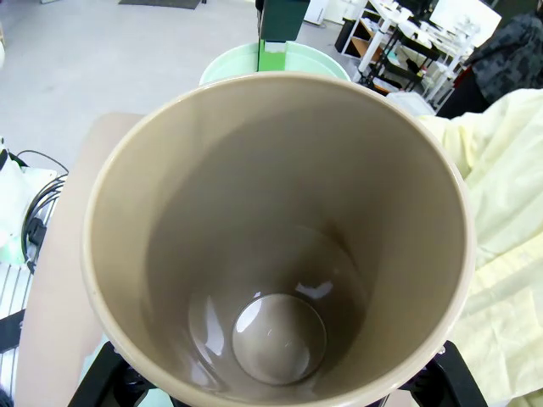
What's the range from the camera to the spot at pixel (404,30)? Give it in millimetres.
1992mm

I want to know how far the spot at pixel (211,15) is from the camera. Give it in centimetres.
261.8cm

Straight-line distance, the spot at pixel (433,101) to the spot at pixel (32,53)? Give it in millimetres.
3849mm

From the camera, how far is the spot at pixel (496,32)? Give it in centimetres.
120.1cm

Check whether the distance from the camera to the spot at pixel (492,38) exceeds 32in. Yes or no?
yes

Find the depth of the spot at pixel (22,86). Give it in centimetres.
156.7cm

